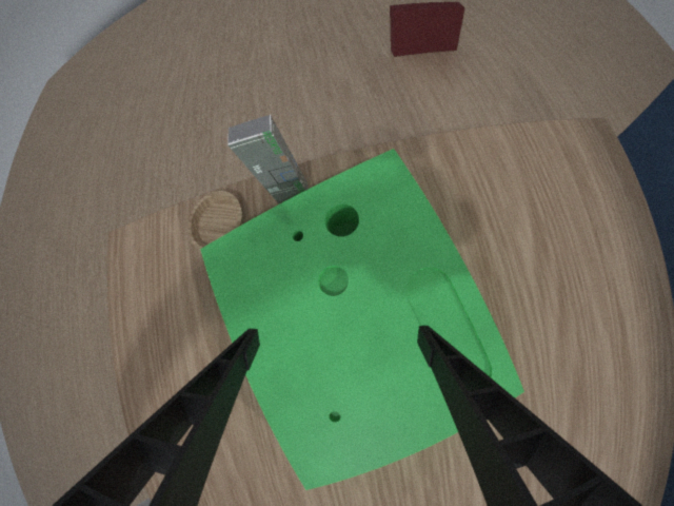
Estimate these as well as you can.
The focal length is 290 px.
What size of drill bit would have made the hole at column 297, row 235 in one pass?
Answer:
Approximately 0.3 in
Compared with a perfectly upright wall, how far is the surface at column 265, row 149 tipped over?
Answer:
Approximately 0°
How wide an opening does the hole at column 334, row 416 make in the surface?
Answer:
Approximately 0.3 in
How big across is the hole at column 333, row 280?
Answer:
Approximately 0.8 in
